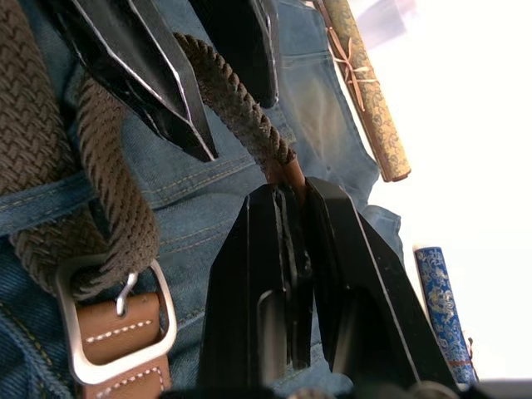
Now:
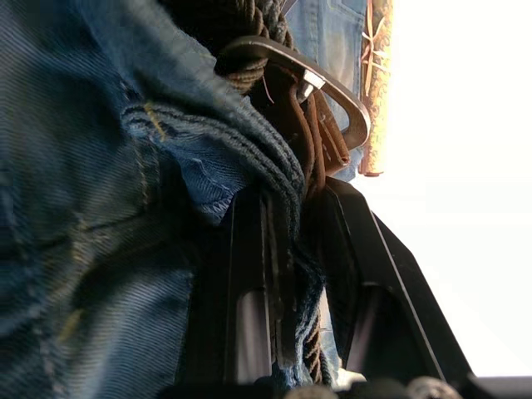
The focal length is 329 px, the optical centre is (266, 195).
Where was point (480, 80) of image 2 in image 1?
[462, 35]
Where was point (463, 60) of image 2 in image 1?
[437, 23]
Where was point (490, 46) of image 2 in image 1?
out of view
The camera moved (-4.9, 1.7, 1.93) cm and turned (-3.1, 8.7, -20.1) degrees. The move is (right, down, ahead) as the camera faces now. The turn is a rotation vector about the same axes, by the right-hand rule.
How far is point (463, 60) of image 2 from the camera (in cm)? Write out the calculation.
Same point in image 1: (437, 23)
Lens distortion: small
With the camera's turn undone = (437, 23) rotated by (3.1, -8.7, 20.1) degrees = (430, 72)
Disparity in x = 430 - 463 = -33 px
Pixels from centre = 430 - 266 = 164 px
Depth = (focal length · move right - pixels from centre · move ahead) / disparity = (329 · (-4.9) - 164 · 1.93) / (-33) = (-1612.1 - 316.52) / (-33) = -1928.62 / (-33) = 58.4 cm
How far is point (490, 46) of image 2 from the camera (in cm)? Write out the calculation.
Same point in image 1: out of view, so can't triangulate
Depth ≈ 56.7 cm
